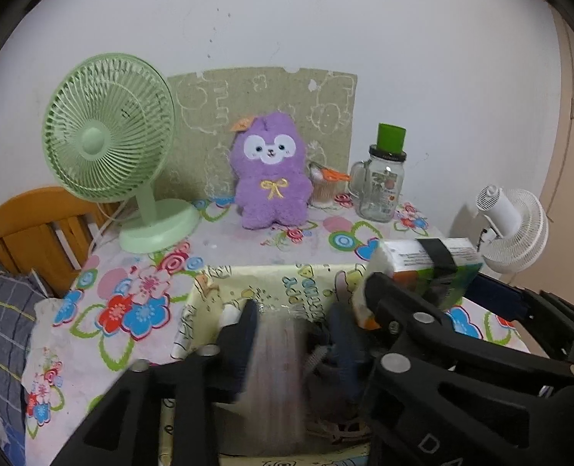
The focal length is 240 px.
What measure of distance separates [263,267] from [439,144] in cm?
60.0

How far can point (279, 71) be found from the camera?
1.272 ft

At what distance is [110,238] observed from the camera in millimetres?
385

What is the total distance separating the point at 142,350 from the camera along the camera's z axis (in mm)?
208

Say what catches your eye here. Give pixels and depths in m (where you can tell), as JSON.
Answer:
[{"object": "open fabric bin", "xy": [259, 280], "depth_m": 0.186}, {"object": "clear plastic pack", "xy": [279, 376]}]

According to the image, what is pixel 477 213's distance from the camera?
0.657 meters

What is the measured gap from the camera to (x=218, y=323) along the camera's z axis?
0.602ft

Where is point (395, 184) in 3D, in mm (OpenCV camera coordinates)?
(199, -92, 396)

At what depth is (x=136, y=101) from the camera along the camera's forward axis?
206mm

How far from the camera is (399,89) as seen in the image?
0.424 m

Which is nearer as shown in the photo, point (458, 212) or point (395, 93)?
point (395, 93)

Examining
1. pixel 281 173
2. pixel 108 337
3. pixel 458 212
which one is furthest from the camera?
pixel 458 212

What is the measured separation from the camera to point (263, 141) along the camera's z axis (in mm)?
392

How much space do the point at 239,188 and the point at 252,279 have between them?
250 mm

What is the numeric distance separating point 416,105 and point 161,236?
61.6cm

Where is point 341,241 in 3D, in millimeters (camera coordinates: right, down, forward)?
(91, 14, 385)

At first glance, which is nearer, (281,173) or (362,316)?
(362,316)

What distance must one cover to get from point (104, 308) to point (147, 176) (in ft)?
0.649
